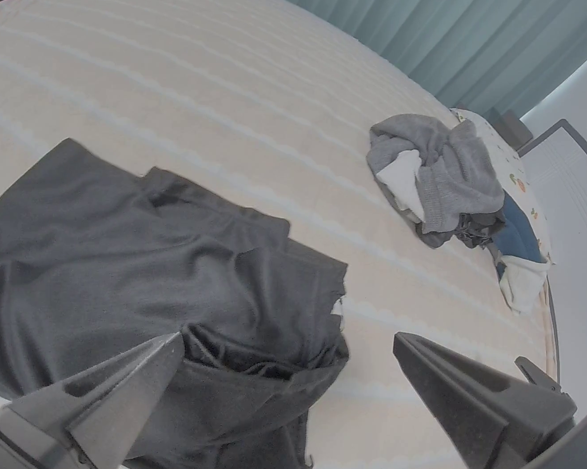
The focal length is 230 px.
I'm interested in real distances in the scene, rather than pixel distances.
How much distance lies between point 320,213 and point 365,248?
67 mm

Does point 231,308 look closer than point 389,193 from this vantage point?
Yes

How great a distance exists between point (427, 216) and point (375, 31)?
1325 mm

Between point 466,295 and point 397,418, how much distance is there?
23.6cm

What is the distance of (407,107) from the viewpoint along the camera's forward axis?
588 millimetres

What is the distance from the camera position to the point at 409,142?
0.34 m

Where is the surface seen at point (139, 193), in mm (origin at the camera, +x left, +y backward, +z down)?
(120, -156, -31)

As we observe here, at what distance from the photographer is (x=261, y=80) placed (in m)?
0.33

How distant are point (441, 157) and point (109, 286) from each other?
1.318 ft

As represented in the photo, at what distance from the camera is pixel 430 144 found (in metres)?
0.33

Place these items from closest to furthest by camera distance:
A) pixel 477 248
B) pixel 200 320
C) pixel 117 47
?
pixel 200 320, pixel 117 47, pixel 477 248

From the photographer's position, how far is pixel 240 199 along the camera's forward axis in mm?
218

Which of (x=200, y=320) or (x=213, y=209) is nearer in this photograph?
(x=200, y=320)

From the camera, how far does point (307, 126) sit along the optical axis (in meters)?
0.32

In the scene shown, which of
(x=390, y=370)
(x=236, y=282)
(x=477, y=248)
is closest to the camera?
(x=236, y=282)

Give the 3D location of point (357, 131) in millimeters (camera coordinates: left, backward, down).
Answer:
(-113, -372, -178)

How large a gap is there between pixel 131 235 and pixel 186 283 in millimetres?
54

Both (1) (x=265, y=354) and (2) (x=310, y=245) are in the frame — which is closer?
(1) (x=265, y=354)

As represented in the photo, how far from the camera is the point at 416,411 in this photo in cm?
19.9

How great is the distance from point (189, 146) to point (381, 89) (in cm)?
58.7

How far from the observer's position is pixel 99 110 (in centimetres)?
18.7

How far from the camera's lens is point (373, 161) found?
32.8 cm

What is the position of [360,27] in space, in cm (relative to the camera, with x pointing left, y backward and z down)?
(-38.4, -97.8, -115.0)
